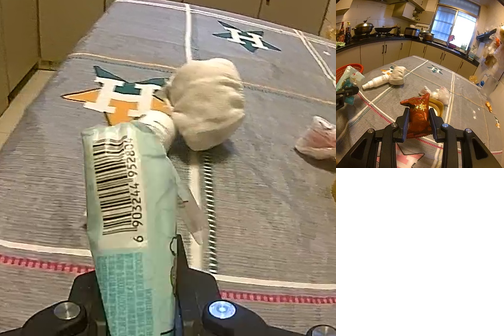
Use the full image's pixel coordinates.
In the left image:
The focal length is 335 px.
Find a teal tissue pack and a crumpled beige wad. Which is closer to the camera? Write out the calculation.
Teal tissue pack: at (134, 231), depth ≈ 7.7 cm
Crumpled beige wad: at (210, 101), depth ≈ 22.4 cm
Depths: 7.7 < 22.4
Closer: teal tissue pack
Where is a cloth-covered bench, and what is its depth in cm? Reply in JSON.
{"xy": [283, 231], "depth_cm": 20.2}
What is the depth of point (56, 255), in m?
0.17
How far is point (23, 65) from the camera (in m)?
1.55
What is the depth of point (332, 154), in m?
0.25
